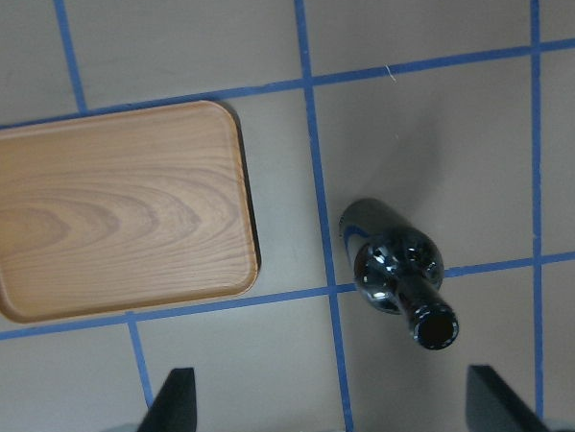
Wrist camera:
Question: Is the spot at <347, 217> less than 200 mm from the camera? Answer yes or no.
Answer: No

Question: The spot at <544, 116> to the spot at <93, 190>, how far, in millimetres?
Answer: About 481 mm apart.

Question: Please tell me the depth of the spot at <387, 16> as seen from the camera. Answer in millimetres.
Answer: Around 435 mm.

